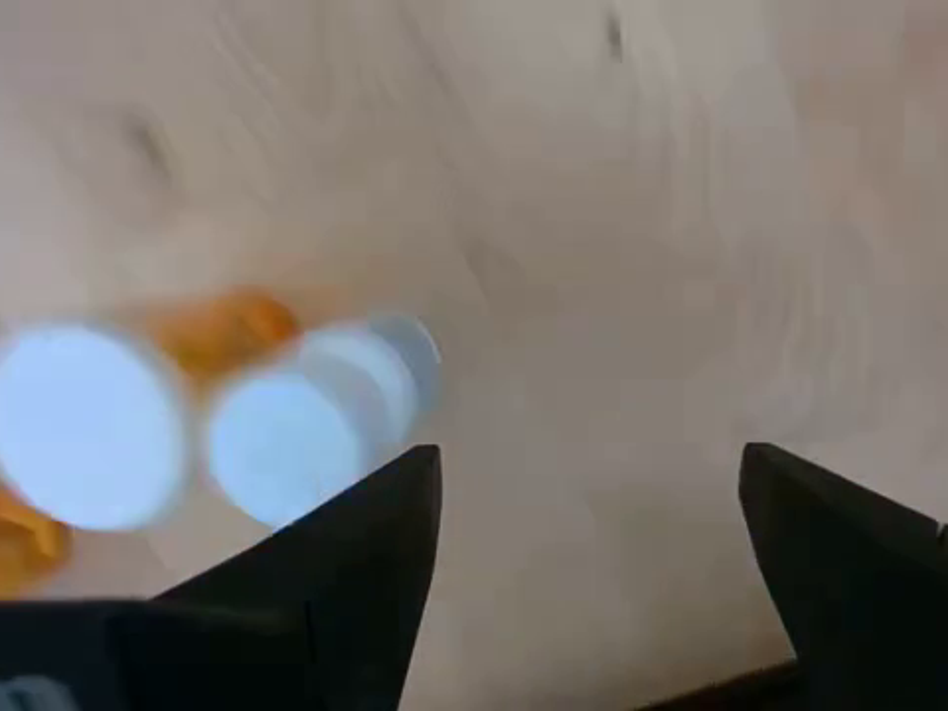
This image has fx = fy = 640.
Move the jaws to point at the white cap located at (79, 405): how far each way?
Needs 10 centimeters to the left and 0 centimeters up to point at the white cap located at (79, 405).
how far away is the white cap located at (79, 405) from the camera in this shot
Close to 12 centimeters.
